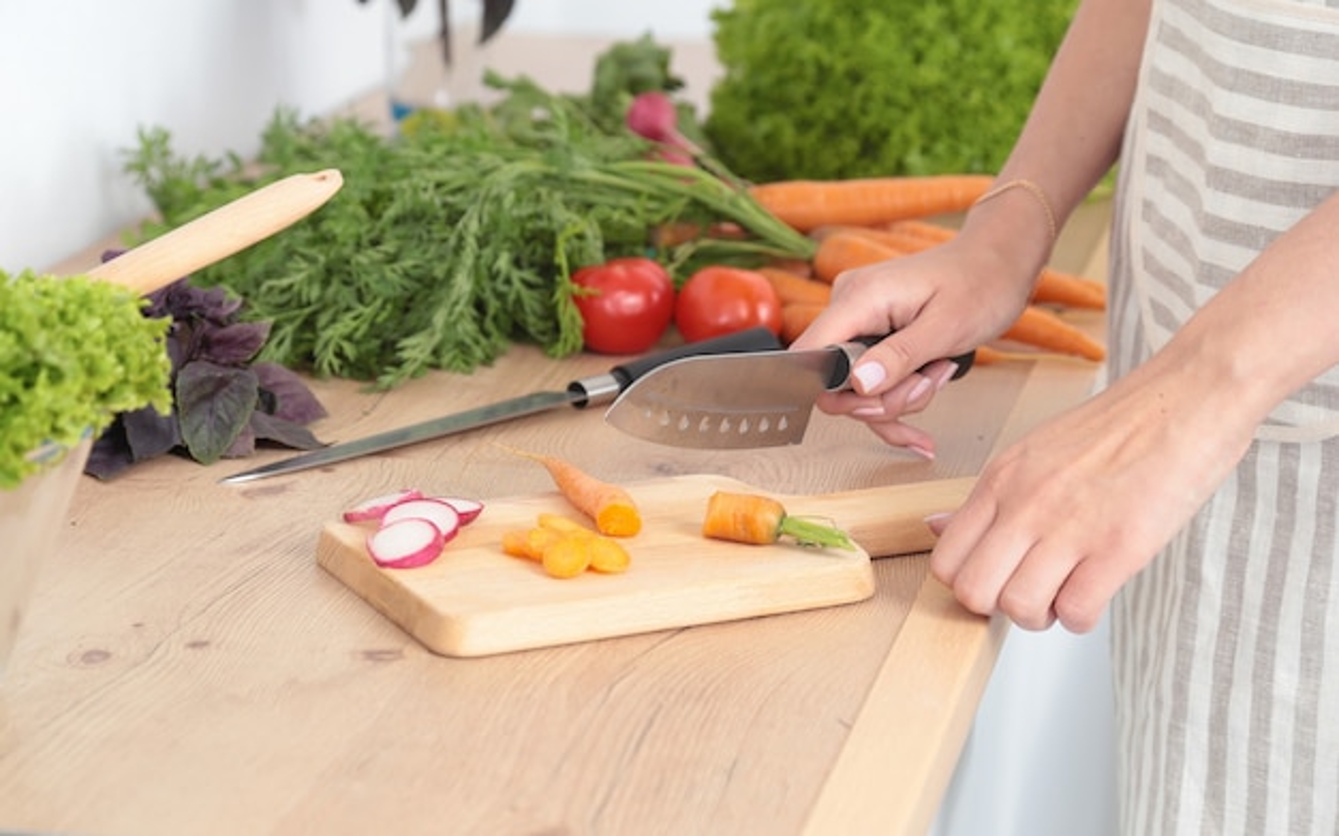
**Question:** real length of the kitchen knife located at <516, 405>?
**Answer:** My estimate is 0.33m.

**Question:** How long does the carrot greens located at <456, 227> measure from end to end?
**Answer:** Around 0.39m, longest side.

**Question:** Need depth of the orange vegetable located at <935, 236> from the camera.
**Answer:** About 1.84m.

**Question:** From this photo, how wide is the whole carrot located at <867, 199>?
**Answer:** I'd put it at 0.03m.

**Question:** Could you estimate how far the kitchen knife located at <516, 405> is from the camera?
**Answer:** Depth: 1.57m.

**Question:** I'd like to know the distance between the whole carrot located at <867, 199> and the orange vegetable located at <935, 236>.
**Answer:** About 0.06m, straight-line.

